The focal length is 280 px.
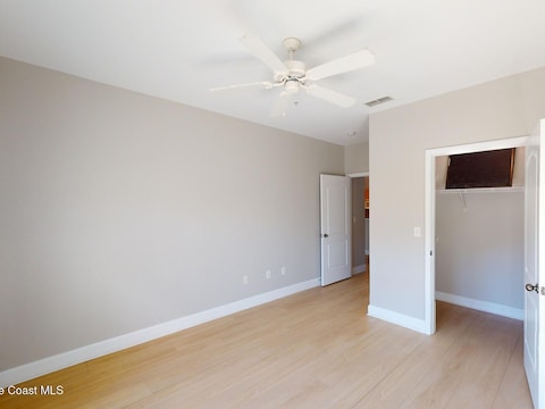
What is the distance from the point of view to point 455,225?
391cm

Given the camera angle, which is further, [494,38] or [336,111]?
[336,111]

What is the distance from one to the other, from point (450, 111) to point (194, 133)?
115 inches

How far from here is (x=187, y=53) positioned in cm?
233

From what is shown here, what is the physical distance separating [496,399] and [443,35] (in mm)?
2702

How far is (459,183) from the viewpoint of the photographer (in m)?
3.79

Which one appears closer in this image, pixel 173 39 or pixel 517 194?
pixel 173 39

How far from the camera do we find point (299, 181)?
4.73 m

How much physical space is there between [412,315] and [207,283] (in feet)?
8.27

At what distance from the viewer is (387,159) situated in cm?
342

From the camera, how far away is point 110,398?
7.58ft

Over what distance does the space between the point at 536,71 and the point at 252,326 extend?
3.86m

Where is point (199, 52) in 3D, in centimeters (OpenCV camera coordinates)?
(-56, -119, 230)

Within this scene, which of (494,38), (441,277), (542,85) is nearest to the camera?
(494,38)

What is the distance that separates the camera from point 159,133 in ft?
10.9

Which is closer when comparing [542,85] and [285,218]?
[542,85]

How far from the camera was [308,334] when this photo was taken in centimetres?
319

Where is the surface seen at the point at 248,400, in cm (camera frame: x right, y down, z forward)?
(-18, 149, 219)

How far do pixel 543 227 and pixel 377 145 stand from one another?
2.09 meters

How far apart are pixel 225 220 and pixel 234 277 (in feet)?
2.60

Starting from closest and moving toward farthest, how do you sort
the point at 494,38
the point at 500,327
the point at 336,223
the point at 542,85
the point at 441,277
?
the point at 494,38
the point at 542,85
the point at 500,327
the point at 441,277
the point at 336,223

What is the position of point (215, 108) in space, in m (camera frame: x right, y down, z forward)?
(-0.69, -1.19, 3.62)

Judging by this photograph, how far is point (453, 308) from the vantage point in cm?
375
